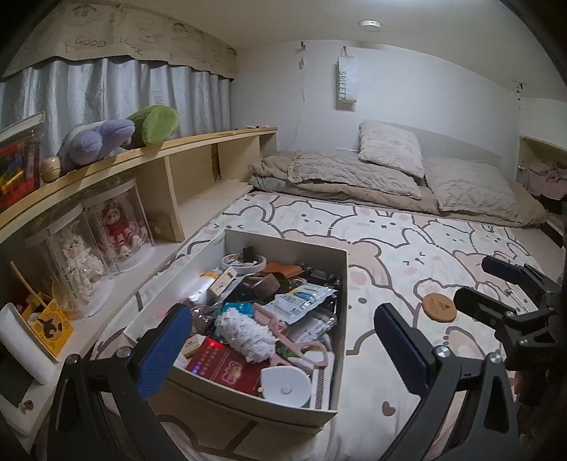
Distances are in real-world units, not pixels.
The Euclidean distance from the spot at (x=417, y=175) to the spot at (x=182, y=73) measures 131.2 cm.
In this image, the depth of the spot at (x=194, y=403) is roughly 23.4 cm.
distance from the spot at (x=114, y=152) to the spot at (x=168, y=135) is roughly 13.1 cm
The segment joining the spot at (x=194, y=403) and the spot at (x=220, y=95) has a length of 145.7 cm.
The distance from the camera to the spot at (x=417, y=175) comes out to 96.5 cm.
